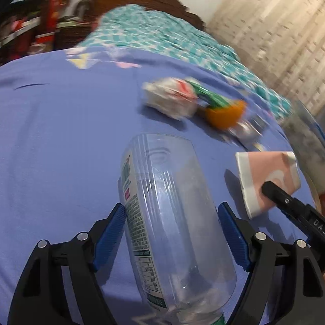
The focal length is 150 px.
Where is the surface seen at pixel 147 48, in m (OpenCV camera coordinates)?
(-0.082, -0.547, 0.587)

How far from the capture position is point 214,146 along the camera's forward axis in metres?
0.246

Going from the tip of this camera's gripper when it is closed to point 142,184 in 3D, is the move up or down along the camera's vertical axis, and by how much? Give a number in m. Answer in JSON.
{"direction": "up", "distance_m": 0.024}

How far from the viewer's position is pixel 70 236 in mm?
107

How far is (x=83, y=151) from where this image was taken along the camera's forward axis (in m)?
0.158

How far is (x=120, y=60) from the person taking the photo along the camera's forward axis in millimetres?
339

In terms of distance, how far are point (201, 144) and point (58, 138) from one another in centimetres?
20.4

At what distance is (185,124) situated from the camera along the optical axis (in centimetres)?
25.1

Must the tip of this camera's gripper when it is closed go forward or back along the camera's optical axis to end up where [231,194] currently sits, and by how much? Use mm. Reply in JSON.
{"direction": "forward", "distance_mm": 70}

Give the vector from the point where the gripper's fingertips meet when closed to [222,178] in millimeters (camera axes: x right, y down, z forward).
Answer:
(78, -17, 81)

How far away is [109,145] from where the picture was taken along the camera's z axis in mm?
175

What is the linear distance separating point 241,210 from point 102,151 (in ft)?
0.647

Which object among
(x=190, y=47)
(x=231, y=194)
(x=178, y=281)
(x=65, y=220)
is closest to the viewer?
(x=178, y=281)

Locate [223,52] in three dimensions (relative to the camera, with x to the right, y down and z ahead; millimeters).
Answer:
(584, -1106, 1149)

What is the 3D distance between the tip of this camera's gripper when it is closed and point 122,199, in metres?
0.051

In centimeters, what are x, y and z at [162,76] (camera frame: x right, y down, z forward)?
(-0.3, -21.5, 34.3)

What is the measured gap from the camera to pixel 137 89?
268 mm

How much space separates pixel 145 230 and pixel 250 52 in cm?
190.2

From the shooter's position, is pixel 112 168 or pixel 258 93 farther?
pixel 258 93

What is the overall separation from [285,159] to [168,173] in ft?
0.535

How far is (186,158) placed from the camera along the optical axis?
122mm

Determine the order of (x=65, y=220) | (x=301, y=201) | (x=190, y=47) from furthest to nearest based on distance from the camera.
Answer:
(x=190, y=47) → (x=301, y=201) → (x=65, y=220)

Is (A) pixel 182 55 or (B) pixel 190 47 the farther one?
(B) pixel 190 47

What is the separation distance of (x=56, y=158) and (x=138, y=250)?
12.8cm

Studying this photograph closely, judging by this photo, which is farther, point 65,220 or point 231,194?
point 231,194

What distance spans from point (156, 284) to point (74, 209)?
0.097 meters

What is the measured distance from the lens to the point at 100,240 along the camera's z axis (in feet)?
0.234
